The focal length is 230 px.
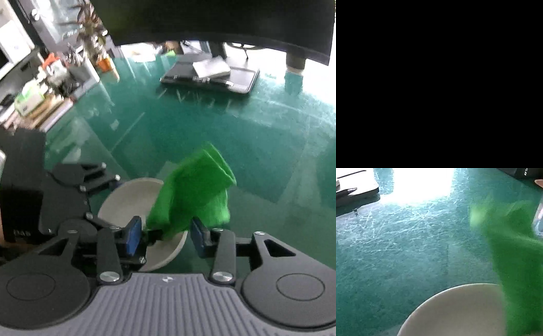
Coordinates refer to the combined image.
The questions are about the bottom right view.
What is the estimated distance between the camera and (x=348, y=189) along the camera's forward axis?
0.33m

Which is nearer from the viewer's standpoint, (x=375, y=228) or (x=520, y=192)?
(x=375, y=228)

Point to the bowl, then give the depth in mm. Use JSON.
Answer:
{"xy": [474, 330], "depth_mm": 129}

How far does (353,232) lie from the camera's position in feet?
0.90

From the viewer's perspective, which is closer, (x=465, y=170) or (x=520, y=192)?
(x=520, y=192)

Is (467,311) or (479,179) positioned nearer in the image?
(467,311)

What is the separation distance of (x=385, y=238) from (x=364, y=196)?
0.386 feet

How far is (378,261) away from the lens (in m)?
0.23

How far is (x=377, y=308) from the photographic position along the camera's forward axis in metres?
0.19

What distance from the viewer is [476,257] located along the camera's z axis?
243 millimetres

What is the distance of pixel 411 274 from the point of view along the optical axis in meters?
0.22

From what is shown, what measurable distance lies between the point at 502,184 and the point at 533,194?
6.1 cm

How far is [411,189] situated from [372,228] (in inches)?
4.50

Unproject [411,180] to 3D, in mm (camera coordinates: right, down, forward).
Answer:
(-50, -130, 389)

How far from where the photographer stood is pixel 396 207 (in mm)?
317

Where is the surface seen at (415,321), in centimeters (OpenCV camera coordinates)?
(-1.4, 3.8, 12.0)

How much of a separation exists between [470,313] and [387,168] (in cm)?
39.5

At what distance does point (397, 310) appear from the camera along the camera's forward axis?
18.9cm
